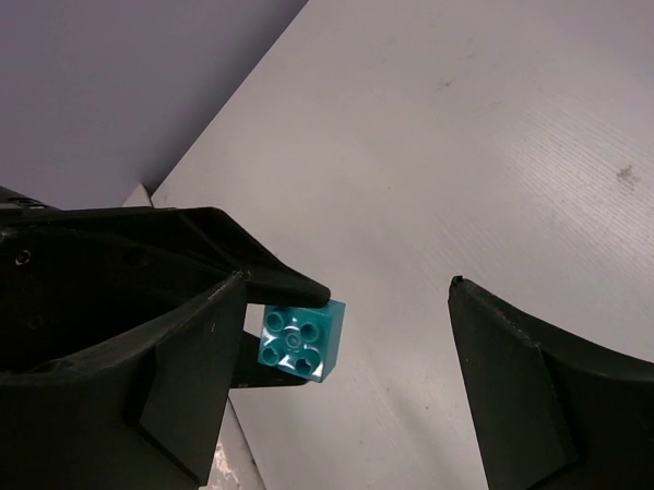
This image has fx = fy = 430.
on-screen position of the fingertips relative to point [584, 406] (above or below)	above
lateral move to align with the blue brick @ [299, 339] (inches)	0.8 left
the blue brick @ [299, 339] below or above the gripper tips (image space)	below
